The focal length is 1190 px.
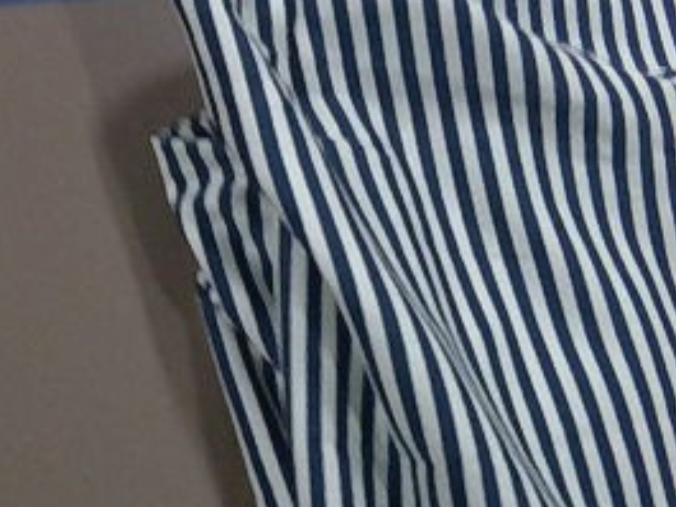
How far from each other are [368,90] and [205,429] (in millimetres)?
87

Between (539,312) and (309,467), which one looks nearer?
(309,467)

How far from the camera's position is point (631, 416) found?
0.278 meters

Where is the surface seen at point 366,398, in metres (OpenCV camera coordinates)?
(0.006, 0.030, 0.247)

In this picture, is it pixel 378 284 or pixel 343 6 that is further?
pixel 343 6

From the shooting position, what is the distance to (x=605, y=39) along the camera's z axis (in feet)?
1.002

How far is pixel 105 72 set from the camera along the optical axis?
274 mm

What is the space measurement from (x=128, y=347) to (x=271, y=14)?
83 mm

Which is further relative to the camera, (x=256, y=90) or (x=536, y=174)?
(x=536, y=174)

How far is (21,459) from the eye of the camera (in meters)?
0.244

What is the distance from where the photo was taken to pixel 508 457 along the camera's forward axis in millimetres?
244

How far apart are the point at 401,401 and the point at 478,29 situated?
0.094m

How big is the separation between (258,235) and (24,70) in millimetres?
68

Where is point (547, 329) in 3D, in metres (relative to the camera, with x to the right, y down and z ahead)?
(0.048, 0.018, 0.277)

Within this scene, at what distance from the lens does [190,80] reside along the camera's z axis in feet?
0.913

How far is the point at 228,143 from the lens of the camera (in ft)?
0.847

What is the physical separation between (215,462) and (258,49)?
0.303 feet

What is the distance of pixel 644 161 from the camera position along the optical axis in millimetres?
295

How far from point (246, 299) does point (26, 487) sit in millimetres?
61

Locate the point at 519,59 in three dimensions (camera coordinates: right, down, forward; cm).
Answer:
(4.2, -4.5, 28.4)

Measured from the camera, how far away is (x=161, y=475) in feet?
0.819
